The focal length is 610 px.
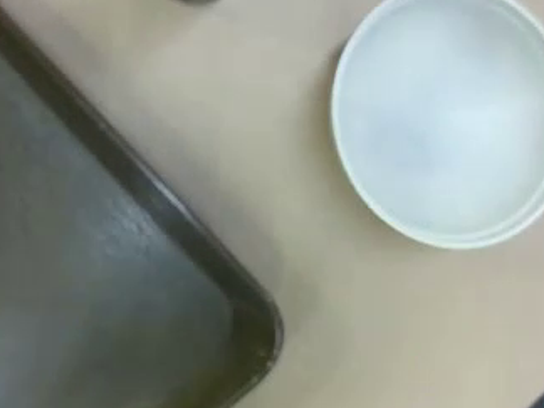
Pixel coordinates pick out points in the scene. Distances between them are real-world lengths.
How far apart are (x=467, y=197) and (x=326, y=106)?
0.269 feet

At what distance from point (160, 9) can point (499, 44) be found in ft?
0.530

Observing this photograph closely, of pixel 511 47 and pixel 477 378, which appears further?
pixel 477 378

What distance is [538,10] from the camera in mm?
319

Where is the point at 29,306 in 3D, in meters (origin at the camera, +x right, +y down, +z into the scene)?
(-0.118, 0.050, 0.278)

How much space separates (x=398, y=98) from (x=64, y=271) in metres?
0.179

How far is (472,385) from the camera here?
1.071 feet

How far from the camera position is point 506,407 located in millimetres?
329

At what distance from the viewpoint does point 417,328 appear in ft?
1.043

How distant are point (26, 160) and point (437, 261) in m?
0.216

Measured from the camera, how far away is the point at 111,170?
0.275m

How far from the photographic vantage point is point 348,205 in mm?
306

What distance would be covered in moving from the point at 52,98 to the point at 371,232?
0.170 meters

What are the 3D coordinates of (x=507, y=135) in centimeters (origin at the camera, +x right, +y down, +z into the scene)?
(11.2, -3.2, 27.3)

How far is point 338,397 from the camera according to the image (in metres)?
0.312

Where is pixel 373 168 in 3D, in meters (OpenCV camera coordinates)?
(0.047, -0.016, 0.279)

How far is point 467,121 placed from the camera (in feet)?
0.916

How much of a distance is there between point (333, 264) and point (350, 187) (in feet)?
0.130

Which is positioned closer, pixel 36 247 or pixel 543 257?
pixel 36 247

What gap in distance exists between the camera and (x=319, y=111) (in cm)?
30.1
